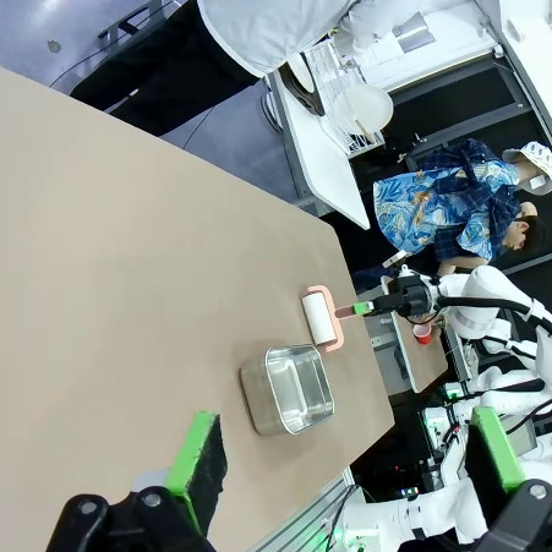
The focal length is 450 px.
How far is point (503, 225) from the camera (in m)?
1.86
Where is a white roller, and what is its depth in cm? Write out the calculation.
Pixel: (321, 326)
Edge pixels: (311, 294), (326, 342)
Size in pixels = √((326 − 311)² + (342 − 294)²) = 50 px
Real size ≈ 9.9 cm
Depth = focal length × real size ÷ size in pixels = 450 × 9.9 ÷ 50 = 89.1 cm
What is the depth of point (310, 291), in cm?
88.2
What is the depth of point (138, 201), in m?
0.53
